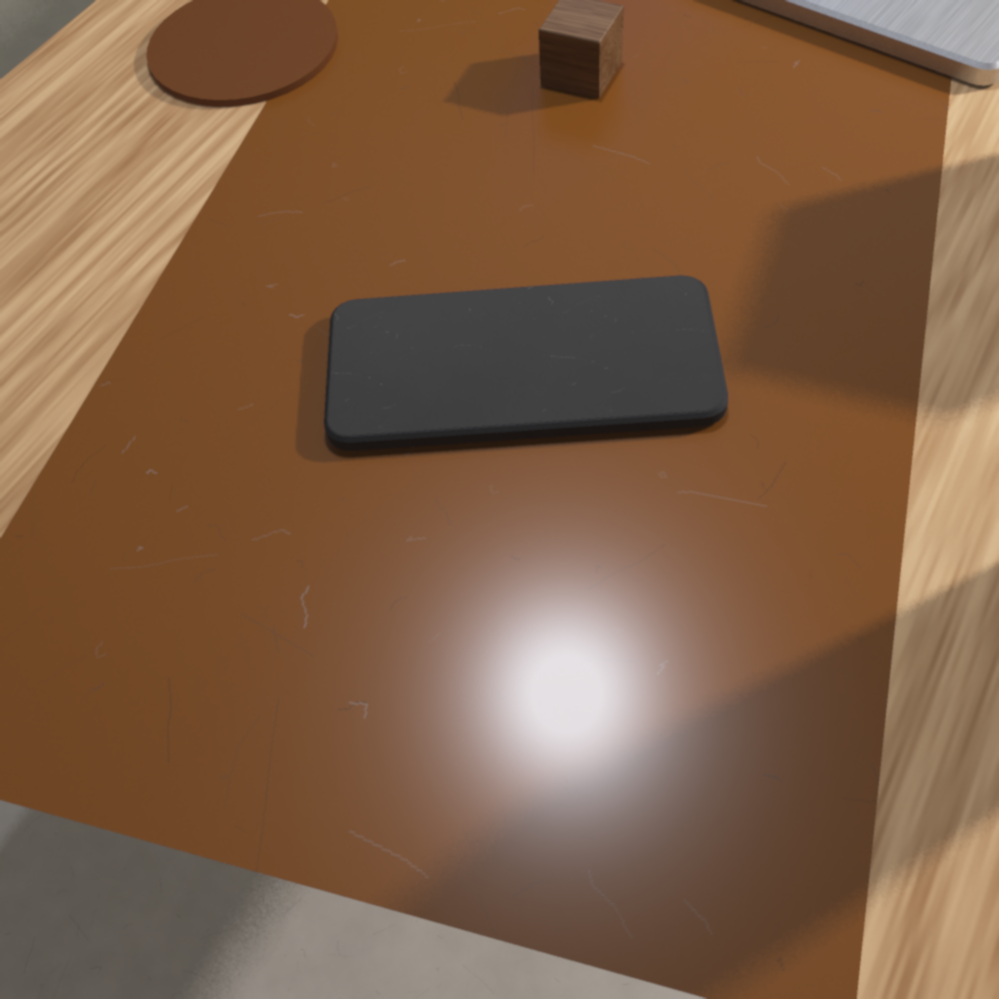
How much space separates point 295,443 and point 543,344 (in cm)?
10.1

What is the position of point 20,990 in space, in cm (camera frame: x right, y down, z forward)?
(-47.3, 48.4, 112.4)

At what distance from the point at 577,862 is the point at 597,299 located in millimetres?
217

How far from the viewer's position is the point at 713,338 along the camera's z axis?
432mm

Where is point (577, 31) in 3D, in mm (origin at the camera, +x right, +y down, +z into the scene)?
(35, -209, 509)

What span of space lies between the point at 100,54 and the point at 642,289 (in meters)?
0.319

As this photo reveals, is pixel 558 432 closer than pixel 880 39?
Yes

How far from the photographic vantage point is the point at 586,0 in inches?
20.56

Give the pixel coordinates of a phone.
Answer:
(522,364)

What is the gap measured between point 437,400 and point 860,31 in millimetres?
286

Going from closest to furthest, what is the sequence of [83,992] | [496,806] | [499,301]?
1. [496,806]
2. [499,301]
3. [83,992]

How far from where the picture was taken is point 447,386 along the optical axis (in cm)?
42.6

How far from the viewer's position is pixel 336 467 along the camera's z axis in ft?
1.373

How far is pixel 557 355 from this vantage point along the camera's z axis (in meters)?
0.431

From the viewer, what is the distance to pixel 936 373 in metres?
0.426

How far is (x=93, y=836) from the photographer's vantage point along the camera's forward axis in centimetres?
120.7

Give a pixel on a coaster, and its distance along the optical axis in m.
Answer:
(241, 49), 0.561 m

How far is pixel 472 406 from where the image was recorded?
1.378 ft

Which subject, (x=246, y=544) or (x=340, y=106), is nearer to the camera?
(x=246, y=544)
